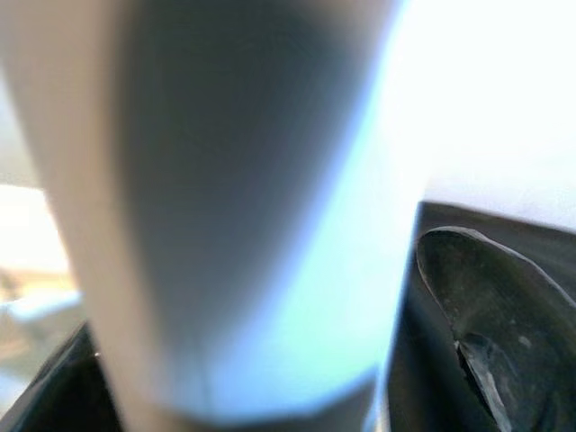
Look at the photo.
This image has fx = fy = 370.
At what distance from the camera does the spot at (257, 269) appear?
I'd say 10.0 centimeters.
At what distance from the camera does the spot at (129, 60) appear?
I'd say 9.1 centimeters.
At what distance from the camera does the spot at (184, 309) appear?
I'd say 9.7 centimeters.
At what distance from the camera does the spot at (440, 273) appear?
I'd say 8.4 centimeters.
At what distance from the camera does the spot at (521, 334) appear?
I'd say 6.4 centimeters.
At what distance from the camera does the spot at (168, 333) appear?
I'd say 9.4 centimeters.
